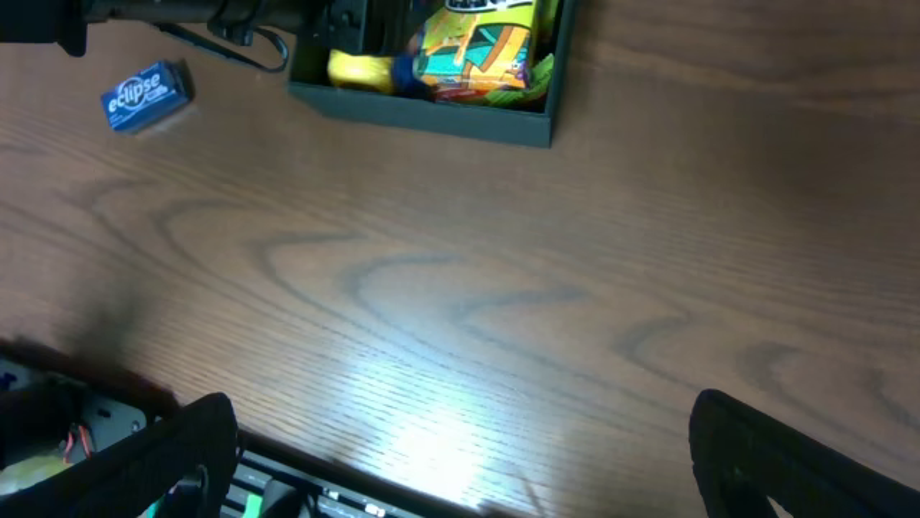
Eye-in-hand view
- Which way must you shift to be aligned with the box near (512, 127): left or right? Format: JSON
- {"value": "right"}
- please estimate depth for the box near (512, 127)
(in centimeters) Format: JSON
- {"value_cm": 34.9}
